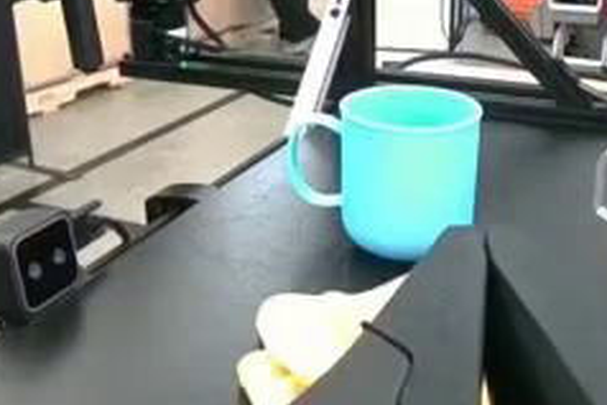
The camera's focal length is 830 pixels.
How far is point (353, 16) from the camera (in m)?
0.84
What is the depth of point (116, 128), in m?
3.53
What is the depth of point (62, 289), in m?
0.47
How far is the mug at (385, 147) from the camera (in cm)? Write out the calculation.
Real size: about 10.9 cm
Edges: (385, 87), (385, 255)
Apparent size = 255 - 87 = 168 px
Depth = focal length * real size / apparent size = 830 * 10.9 / 168 = 53.9 cm
